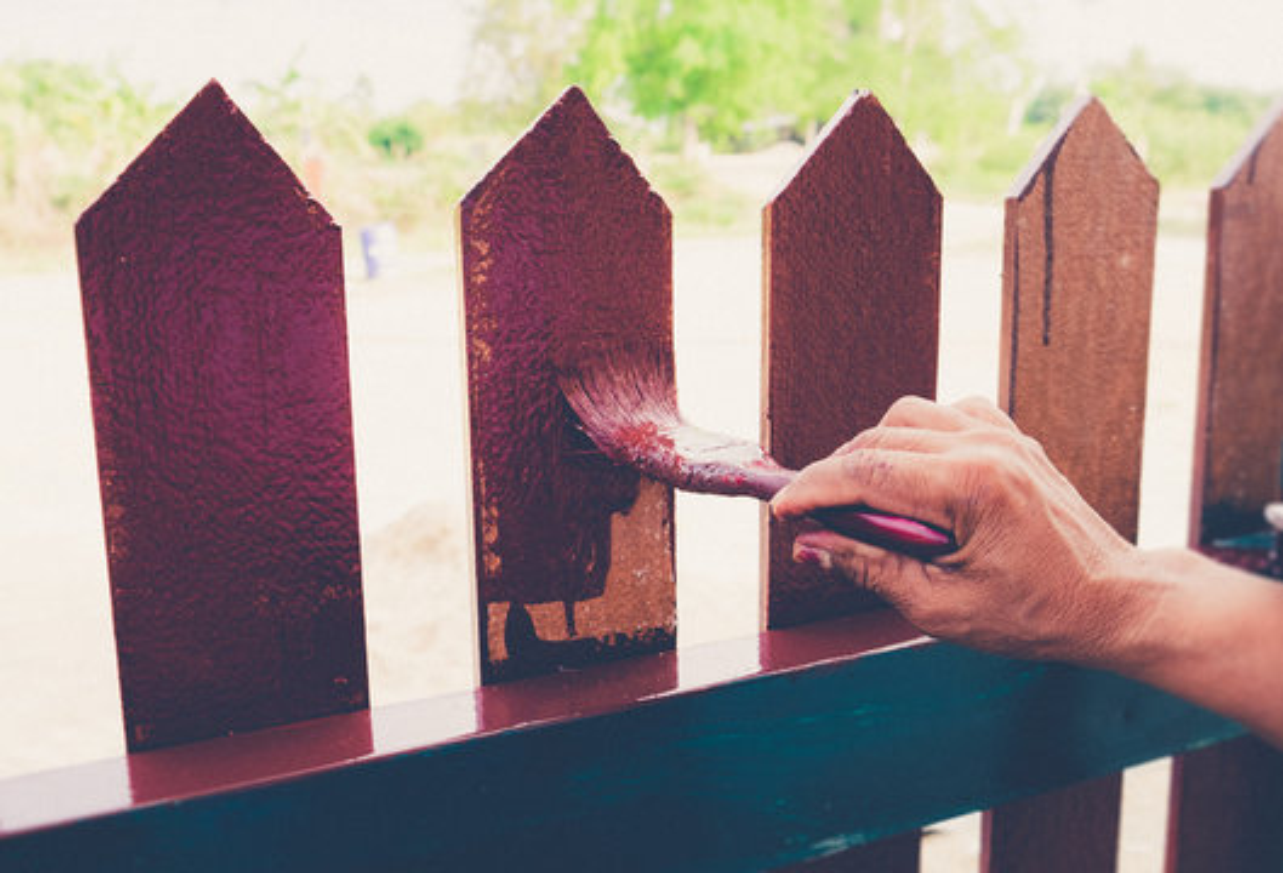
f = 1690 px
Depth of the paintbrush from the viewer, in cm?
It's 68.3 cm away.
Tell me how far into the scene the spot at pixel (588, 202) sits, measured from the camera. Use cm.
About 75.5 cm.
is the spot at pixel (1082, 234) nearer to camera compared to the spot at pixel (154, 634)
No
At what distance from the camera does the spot at pixel (779, 415) appear, in cm?
Somewhere near 81.1 cm.
Measure the spot at pixel (1082, 234) to the paintbrush at pixel (709, 459), straight line. Use cm.
Close to 30.4 cm.
How distant is the spot at pixel (588, 202) from the spot at pixel (779, 415), in cm?
Roughly 14.2 cm in a straight line.
